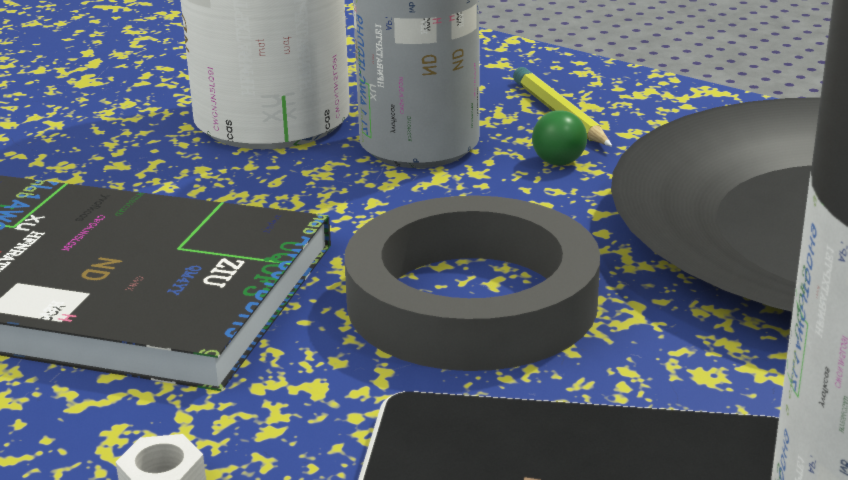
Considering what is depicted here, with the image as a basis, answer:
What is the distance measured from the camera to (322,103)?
715 mm

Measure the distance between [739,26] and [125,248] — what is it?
2947 millimetres

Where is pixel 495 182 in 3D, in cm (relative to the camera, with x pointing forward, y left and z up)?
(67.8, -3.6, 2.9)

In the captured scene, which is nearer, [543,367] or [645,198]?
[543,367]

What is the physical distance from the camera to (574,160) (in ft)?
2.257

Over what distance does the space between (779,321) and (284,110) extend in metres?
0.284

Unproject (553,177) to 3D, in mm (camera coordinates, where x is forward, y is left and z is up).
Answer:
(682, -66, 32)

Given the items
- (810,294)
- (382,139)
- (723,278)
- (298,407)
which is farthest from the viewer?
(382,139)

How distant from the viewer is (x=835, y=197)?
30.1 centimetres

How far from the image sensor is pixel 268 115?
704 mm

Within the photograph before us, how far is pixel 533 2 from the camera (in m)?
3.538

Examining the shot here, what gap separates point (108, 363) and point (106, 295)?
3.4 centimetres

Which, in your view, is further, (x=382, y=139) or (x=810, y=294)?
(x=382, y=139)

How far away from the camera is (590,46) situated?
3.235 meters

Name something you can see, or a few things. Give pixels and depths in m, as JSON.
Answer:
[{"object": "pencil", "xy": [558, 103], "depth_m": 0.746}]

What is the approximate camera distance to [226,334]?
0.525 metres

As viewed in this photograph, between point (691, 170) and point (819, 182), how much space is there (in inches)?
13.93

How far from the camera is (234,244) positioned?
0.590m
